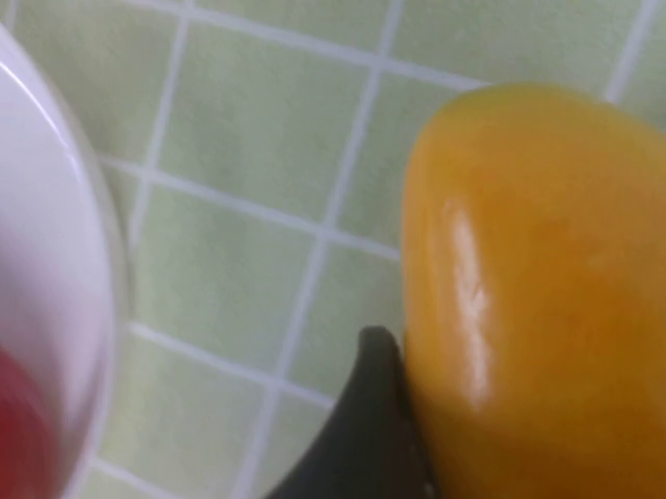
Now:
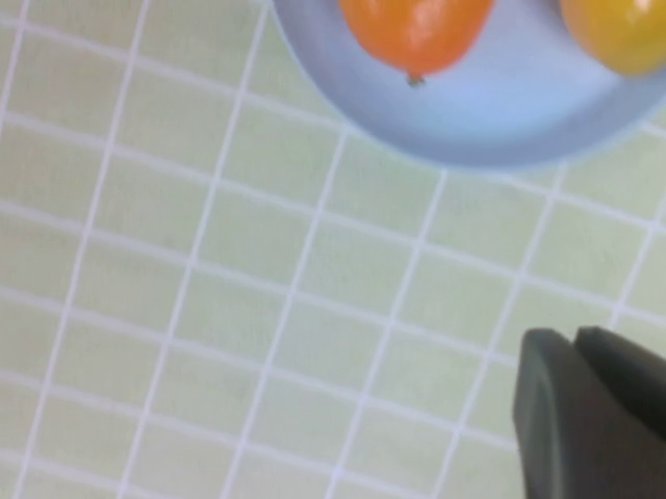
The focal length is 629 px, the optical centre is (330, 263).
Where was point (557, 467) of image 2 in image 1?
on the gripper
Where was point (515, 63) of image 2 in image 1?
out of view
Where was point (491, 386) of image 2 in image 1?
out of view
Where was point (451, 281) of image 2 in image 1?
out of view
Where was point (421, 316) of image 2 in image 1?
out of view
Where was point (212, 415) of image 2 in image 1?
out of view
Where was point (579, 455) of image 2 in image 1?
on the gripper
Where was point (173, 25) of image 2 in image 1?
out of view
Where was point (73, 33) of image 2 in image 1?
out of view
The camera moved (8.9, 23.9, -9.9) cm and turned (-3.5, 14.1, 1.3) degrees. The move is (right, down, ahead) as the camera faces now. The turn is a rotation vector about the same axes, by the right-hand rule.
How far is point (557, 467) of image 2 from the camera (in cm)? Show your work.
In image 1: it moves with the camera, so can't triangulate
Depth ~ 7.5 cm
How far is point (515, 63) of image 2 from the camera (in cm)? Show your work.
In image 1: out of view, so can't triangulate
Depth ~ 28.4 cm
